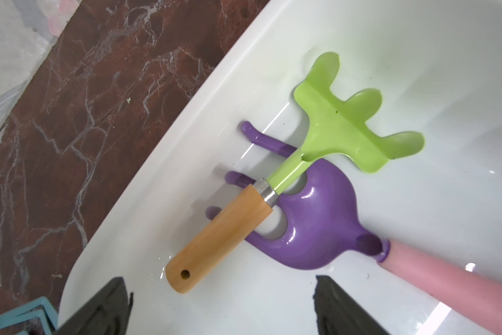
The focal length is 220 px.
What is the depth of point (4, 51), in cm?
23.7
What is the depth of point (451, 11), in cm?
9.0
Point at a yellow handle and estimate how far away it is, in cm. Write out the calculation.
Location: (237, 220)
Edges: (170, 285), (261, 197)
Span in pixels = √((261 − 170)² + (285 − 197)²) = 127 px
Physical span ≈ 7.8 cm
Distance = focal length × physical span / span in pixels = 220 × 7.8 / 127 = 13.5 cm
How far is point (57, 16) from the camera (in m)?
0.250
